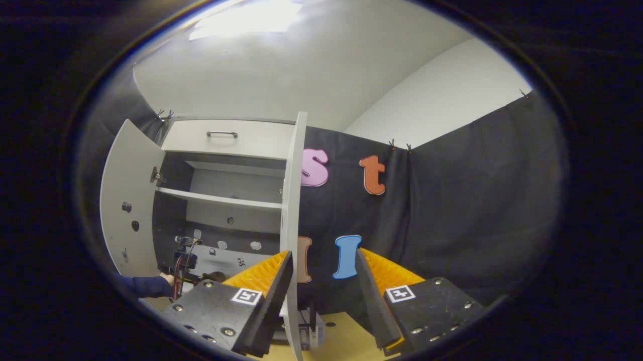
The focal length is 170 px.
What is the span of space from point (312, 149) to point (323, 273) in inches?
29.72

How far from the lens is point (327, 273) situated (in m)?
0.693

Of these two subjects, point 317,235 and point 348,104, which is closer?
point 317,235

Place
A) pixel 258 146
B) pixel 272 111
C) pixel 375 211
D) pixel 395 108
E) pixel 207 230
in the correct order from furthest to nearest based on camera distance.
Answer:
1. pixel 272 111
2. pixel 395 108
3. pixel 375 211
4. pixel 207 230
5. pixel 258 146

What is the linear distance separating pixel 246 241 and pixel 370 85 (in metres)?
2.598

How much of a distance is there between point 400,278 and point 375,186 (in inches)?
34.38

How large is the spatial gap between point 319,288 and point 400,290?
0.792 m

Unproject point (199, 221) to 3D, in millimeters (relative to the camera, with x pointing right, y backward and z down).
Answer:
(-588, -592, 203)

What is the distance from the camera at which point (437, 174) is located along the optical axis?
86.1 cm

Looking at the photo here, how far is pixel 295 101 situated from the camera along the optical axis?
2.221 meters

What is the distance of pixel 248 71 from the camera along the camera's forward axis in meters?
1.448

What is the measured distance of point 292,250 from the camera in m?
0.188

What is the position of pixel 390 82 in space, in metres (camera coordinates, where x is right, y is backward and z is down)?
(1.024, -1.810, -1.725)

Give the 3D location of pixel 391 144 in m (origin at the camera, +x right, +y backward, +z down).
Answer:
(0.564, -1.202, -0.370)

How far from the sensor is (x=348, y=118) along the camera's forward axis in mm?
2785

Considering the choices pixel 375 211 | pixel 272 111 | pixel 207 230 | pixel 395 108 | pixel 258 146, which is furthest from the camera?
pixel 272 111

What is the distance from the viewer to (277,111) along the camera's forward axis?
2.402 meters

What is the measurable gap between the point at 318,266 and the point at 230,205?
0.509m

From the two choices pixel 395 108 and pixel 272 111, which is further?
pixel 272 111

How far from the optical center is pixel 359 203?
0.853 meters

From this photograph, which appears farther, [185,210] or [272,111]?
[272,111]

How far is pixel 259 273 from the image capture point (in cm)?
9.8

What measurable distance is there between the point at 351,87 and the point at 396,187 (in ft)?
6.492
